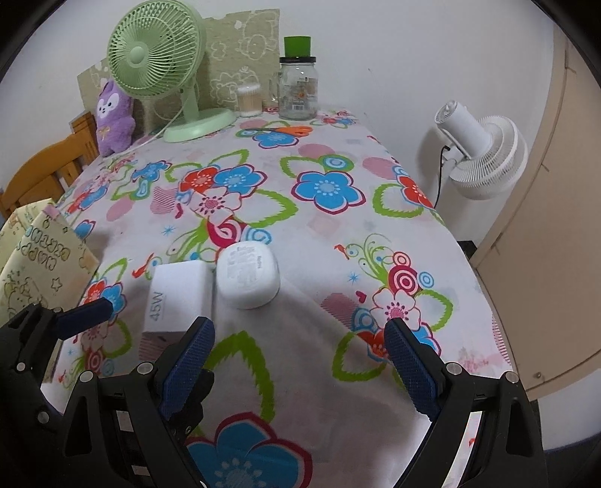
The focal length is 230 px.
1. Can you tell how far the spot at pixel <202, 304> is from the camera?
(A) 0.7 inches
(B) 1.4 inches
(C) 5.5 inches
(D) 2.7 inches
(C) 5.5 inches
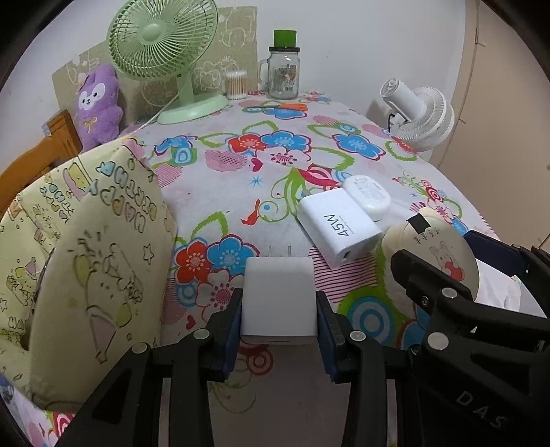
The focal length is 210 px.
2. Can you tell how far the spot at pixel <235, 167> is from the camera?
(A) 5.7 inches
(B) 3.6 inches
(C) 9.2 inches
(C) 9.2 inches
